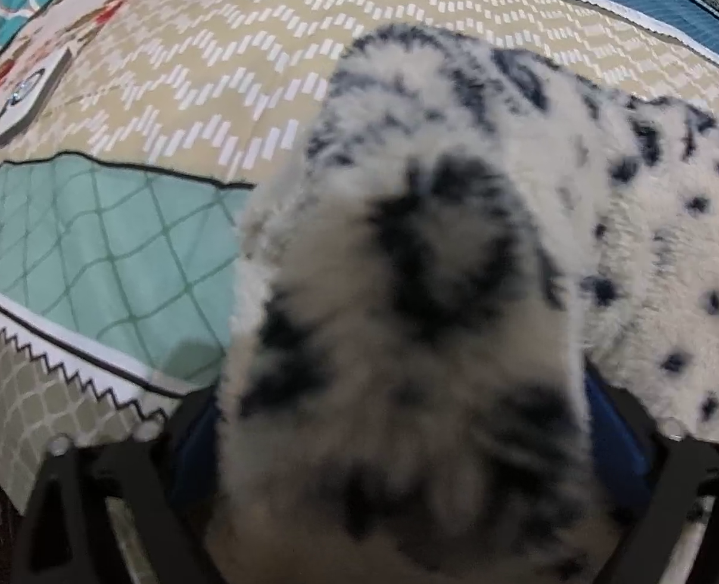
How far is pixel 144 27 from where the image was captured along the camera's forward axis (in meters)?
0.186

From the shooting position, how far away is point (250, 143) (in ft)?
0.455

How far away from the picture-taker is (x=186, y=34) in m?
0.168

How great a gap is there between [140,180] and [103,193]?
0.018 m

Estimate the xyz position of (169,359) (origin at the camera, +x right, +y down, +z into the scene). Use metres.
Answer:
(-0.062, 0.023, 0.107)

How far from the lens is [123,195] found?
0.126m

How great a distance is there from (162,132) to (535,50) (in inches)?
8.74

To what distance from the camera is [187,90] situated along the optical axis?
0.148 metres

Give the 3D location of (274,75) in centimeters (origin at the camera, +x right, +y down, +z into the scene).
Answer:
(-4.4, -10.3, 15.2)

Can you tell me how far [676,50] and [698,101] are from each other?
97 mm

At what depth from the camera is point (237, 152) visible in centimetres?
13.7

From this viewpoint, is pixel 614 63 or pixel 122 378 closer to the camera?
pixel 122 378

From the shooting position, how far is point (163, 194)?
0.129 m

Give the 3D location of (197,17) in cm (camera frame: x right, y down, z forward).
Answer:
(-11.7, -17.6, 17.6)

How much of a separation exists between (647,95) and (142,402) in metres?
0.321

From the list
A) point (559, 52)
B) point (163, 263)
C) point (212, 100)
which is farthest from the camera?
point (559, 52)

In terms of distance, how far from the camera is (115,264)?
11.3 centimetres

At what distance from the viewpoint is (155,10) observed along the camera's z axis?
0.198m

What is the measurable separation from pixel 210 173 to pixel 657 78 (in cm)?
31.2

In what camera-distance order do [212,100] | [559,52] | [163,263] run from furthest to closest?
[559,52], [212,100], [163,263]

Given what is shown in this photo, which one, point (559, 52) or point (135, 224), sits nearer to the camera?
point (135, 224)

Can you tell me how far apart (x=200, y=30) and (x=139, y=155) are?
0.105 meters
